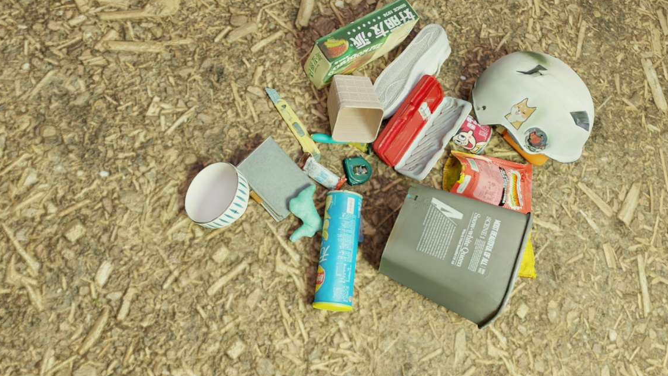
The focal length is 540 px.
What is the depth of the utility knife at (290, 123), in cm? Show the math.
Edges: (272, 88), (317, 161)
Actual size parallel to the image plane: about 16.9 cm
Apparent size = sqrt((317 - 272)^2 + (161 - 88)^2) = 86 px
Depth = focal length * actual size / apparent size = 540 * 16.9 / 86 = 106.1 cm
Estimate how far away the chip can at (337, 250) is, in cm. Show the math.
Edges: (347, 190), (331, 310)
Actual size parallel to the image plane: about 22.0 cm
Apparent size = sqrt((347 - 331)^2 + (310 - 190)^2) = 121 px
Depth = focal length * actual size / apparent size = 540 * 22.0 / 121 = 98.2 cm
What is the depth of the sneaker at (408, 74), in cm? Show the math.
Edges: (446, 33), (380, 103)
Actual size parallel to the image plane: about 20.4 cm
Apparent size = sqrt((446 - 380)^2 + (103 - 33)^2) = 96 px
Depth = focal length * actual size / apparent size = 540 * 20.4 / 96 = 114.8 cm
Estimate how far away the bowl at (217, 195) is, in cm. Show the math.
Edges: (216, 162), (216, 228)
Actual size parallel to the image plane: about 11.5 cm
Apparent size = 228 - 162 = 66 px
Depth = focal length * actual size / apparent size = 540 * 11.5 / 66 = 94.1 cm
